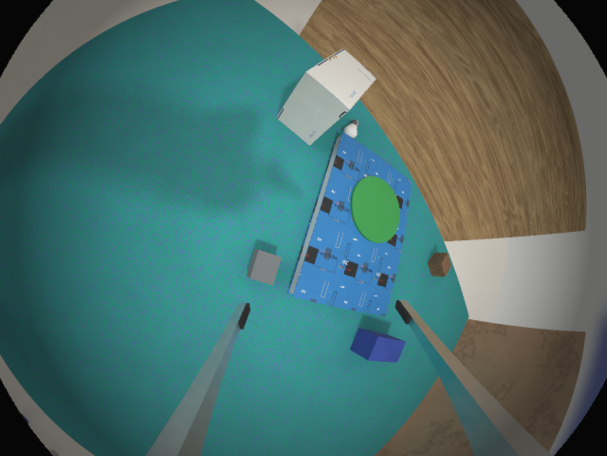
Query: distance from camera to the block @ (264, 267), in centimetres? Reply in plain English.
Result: The depth of the block @ (264, 267) is 20 centimetres.
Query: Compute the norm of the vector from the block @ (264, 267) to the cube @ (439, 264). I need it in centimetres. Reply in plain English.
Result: distance from the block @ (264, 267) to the cube @ (439, 264) is roughly 30 centimetres
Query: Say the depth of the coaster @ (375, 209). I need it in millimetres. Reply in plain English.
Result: Seen from the camera, the coaster @ (375, 209) lies at a depth of 261 millimetres.
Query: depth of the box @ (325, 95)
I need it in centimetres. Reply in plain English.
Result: The distance between the lens and the box @ (325, 95) is 17 centimetres.
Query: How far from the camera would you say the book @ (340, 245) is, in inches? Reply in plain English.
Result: The book @ (340, 245) is at a depth of 9 inches.
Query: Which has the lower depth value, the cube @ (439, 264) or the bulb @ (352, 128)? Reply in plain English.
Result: Of the cube @ (439, 264) and the bulb @ (352, 128), nearest the camera position is the bulb.
